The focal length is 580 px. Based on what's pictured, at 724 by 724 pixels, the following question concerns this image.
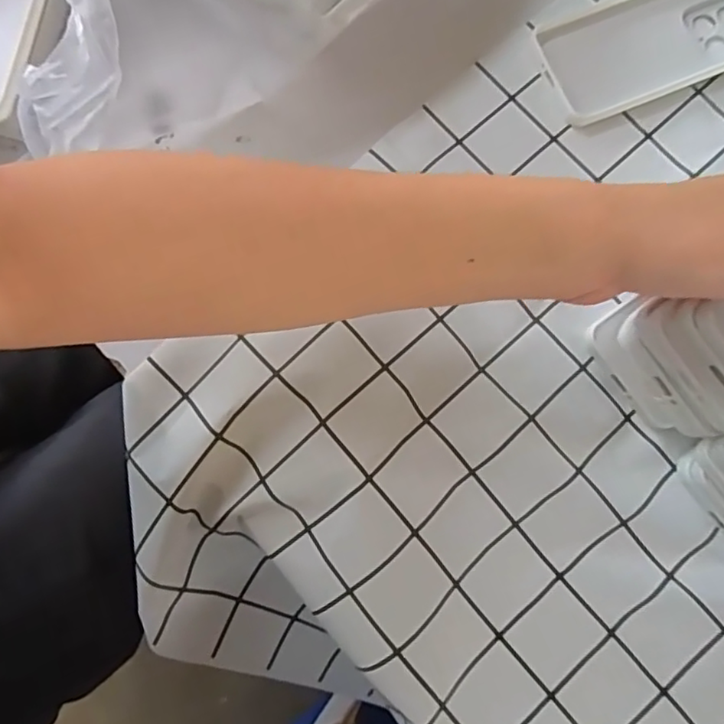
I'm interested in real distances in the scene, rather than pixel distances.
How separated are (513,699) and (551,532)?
0.297ft

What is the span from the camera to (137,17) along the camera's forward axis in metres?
0.319

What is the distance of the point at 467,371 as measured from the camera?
1.137 feet

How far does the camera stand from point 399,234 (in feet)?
0.751

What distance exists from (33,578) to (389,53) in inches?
15.32

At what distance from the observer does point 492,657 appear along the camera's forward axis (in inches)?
12.98

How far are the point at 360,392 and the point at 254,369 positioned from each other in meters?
0.062

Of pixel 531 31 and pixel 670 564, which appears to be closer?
pixel 670 564

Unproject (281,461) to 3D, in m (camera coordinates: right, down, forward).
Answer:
(-0.045, 0.055, 0.325)

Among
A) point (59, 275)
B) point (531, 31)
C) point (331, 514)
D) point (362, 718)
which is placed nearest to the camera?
point (59, 275)

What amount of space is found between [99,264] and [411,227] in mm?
122

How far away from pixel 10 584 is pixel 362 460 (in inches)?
9.19

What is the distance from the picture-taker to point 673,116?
0.385 metres

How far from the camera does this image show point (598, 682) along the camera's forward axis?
33.0cm

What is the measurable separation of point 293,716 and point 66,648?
69.6cm

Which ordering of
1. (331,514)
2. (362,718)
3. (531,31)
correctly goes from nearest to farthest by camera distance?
1. (331,514)
2. (531,31)
3. (362,718)

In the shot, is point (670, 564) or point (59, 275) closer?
point (59, 275)

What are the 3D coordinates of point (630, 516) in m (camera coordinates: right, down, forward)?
(0.151, 0.087, 0.342)

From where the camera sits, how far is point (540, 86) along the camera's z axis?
1.258 feet

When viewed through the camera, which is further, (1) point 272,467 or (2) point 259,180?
(1) point 272,467

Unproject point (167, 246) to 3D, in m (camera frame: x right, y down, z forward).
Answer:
(-0.076, -0.046, 0.224)

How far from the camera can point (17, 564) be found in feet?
1.171

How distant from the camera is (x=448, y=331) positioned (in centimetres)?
34.9
